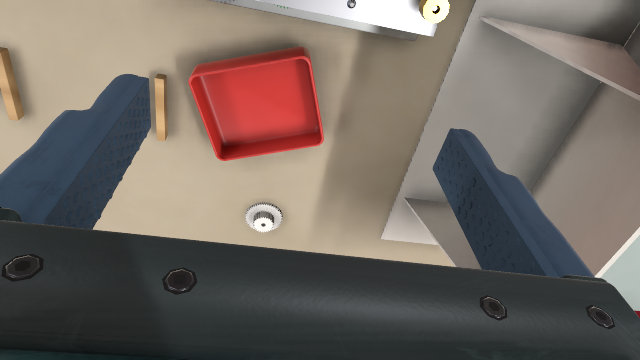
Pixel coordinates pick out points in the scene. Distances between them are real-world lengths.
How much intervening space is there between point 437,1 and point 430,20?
0.015m

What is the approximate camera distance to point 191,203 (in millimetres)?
557

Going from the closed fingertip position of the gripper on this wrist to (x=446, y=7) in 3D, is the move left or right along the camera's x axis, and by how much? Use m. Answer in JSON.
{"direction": "right", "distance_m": 0.109}

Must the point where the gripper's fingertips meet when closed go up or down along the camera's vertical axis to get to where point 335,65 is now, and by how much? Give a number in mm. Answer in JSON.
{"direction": "up", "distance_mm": 109}

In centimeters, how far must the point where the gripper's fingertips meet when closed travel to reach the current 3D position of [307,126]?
34.2

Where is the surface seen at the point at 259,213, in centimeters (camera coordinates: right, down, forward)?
(-8.5, 4.7, 56.3)

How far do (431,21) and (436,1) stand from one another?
0.016 metres

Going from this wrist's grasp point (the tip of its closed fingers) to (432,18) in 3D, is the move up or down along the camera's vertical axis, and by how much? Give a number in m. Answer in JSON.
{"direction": "up", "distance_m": 0.114}

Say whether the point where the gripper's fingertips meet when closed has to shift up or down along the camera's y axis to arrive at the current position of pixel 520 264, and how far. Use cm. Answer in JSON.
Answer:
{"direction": "down", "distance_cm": 4.2}

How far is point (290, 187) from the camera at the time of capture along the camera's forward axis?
55.1 centimetres

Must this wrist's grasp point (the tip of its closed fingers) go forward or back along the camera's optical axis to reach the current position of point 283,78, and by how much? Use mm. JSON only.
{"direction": "forward", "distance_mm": 301}

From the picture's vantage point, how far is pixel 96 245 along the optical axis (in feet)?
0.197

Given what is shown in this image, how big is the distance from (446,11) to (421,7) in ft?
0.067

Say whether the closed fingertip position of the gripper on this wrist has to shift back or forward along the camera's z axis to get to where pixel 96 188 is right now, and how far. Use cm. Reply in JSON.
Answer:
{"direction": "back", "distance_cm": 5.0}

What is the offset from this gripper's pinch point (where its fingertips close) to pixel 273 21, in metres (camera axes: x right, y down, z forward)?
(-0.043, -0.146, 0.267)

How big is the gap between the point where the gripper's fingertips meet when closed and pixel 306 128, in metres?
0.344

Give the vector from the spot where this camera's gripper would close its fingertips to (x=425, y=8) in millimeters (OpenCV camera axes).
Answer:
(92, -120, 174)

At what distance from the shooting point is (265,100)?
1.531 ft

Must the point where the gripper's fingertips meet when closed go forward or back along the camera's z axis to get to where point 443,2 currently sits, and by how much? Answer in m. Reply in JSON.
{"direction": "forward", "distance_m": 0.172}

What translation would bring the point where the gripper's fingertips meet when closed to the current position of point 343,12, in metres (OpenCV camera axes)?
(0.026, -0.124, 0.191)
